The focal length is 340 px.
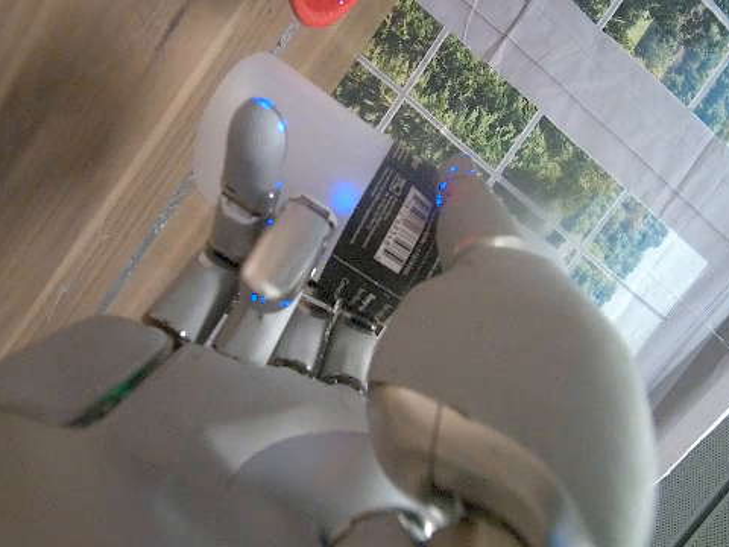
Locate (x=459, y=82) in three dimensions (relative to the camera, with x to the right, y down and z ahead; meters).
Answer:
(0.151, -0.285, 0.574)

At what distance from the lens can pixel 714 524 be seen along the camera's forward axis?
3.532ft

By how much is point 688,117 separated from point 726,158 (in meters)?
0.10

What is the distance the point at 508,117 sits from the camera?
586mm

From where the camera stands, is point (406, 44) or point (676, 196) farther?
point (676, 196)

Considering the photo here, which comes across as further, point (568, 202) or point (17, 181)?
point (568, 202)

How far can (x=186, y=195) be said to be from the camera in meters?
0.31

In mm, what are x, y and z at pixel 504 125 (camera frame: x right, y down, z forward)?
(229, -225, 587)

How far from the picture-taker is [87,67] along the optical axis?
141 millimetres

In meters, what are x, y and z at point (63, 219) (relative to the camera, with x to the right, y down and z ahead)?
(-0.171, -0.028, 0.182)

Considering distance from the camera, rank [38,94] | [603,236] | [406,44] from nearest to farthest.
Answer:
[38,94] < [406,44] < [603,236]

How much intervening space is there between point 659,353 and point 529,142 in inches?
17.02

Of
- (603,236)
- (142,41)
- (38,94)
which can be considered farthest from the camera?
(603,236)

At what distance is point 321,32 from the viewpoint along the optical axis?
14.06 inches

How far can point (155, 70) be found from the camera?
17.8 cm

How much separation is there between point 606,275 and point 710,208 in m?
0.20

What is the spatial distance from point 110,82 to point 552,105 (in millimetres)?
632

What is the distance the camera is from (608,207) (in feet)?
2.02

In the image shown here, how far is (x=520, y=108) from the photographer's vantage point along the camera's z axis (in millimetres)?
586

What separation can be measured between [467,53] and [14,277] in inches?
24.63

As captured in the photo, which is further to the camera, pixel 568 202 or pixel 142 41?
pixel 568 202

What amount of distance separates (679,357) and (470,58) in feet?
2.04

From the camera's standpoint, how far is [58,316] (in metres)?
0.24
